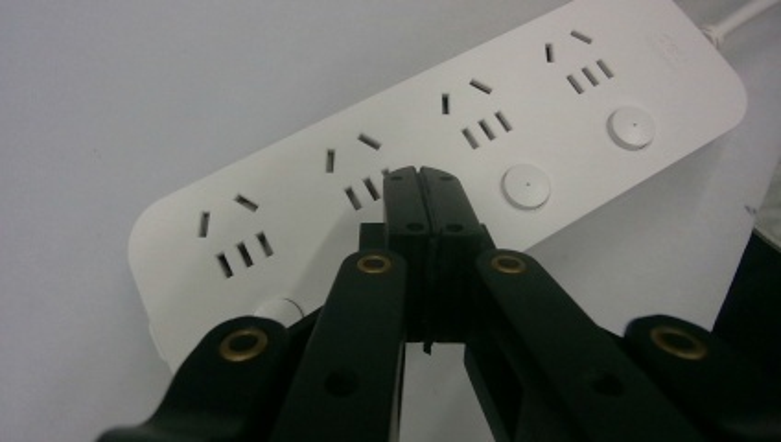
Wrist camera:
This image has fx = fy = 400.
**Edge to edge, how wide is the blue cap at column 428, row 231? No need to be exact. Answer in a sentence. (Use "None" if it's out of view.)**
None

